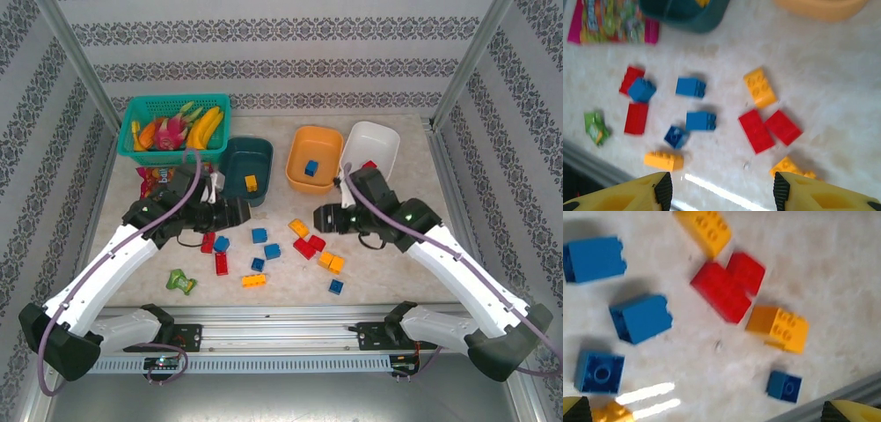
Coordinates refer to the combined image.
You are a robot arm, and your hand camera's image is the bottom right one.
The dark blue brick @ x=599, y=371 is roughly 35 mm across.
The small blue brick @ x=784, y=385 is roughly 40 mm across.
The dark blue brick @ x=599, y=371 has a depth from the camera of 280 mm.
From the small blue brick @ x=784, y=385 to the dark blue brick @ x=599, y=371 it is 221 mm.
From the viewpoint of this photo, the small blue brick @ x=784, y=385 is 404 mm away.
